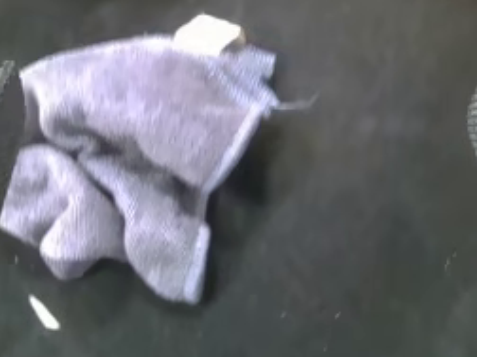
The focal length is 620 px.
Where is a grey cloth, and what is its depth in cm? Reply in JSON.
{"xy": [148, 110], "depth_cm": 25.5}
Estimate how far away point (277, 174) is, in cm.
28.6
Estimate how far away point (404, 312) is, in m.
0.249
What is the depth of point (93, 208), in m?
0.262
